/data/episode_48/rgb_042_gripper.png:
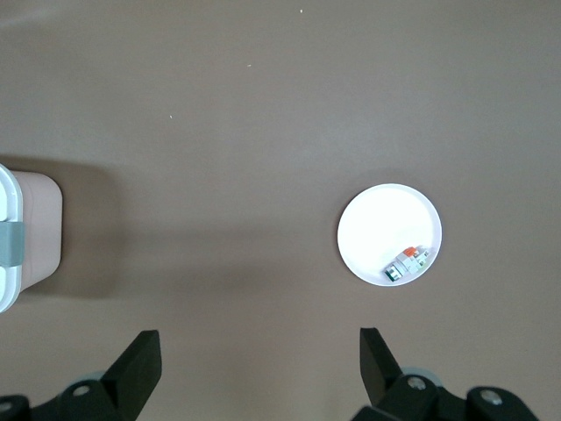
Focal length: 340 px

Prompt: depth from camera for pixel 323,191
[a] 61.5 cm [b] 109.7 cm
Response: a

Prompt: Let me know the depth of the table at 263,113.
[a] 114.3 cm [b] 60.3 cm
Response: b

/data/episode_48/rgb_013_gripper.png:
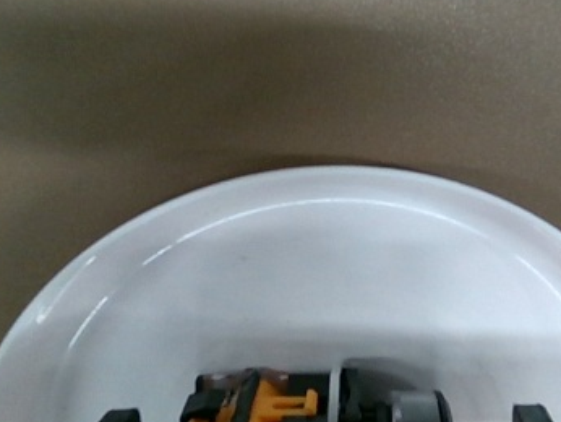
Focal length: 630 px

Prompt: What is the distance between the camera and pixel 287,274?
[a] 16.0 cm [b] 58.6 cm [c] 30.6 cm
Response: a

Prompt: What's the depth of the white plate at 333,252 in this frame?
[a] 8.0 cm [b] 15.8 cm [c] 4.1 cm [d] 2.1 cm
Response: b

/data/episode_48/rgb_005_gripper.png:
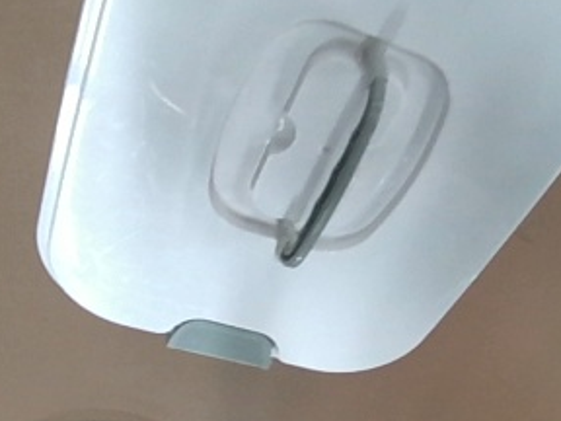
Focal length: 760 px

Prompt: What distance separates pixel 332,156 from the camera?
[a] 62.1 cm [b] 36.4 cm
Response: b

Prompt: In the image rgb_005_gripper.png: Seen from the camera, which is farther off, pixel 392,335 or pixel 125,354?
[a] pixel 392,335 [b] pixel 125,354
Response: b

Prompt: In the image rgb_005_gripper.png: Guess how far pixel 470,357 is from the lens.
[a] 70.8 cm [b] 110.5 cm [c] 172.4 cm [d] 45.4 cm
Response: a

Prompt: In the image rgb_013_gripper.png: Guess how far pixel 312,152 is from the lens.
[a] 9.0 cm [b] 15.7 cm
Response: b

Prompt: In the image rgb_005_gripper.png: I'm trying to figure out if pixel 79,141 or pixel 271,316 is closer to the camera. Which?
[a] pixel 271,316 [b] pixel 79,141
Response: b

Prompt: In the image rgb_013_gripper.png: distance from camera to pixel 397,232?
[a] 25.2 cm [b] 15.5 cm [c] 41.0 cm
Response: b

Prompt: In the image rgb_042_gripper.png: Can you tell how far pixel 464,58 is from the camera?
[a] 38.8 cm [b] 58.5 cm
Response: b

